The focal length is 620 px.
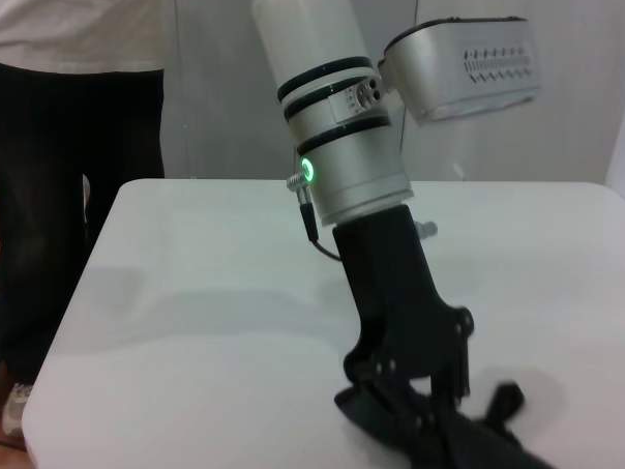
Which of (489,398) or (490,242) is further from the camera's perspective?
(490,242)

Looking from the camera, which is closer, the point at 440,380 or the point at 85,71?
the point at 440,380

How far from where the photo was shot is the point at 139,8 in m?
1.21

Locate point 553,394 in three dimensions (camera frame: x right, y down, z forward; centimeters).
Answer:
(16.9, 11.3, 44.4)

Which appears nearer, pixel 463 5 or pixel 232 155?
pixel 463 5

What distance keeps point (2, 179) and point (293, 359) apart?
1099mm

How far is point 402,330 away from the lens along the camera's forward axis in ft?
1.15

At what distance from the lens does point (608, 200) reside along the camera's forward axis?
28.57 inches

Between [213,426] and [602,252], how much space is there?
1.397 feet

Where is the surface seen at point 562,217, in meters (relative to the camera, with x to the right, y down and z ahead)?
(0.269, -0.018, 0.680)

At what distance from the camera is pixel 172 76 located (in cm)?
156.7

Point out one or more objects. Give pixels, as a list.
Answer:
- rag (481, 456)

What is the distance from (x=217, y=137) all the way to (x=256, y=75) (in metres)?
0.19

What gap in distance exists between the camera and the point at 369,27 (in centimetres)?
148.0

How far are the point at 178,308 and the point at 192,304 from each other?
0.039 ft

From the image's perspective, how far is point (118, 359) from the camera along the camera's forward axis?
1.498 ft

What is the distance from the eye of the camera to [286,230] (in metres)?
0.63

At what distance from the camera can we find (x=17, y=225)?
1380 mm
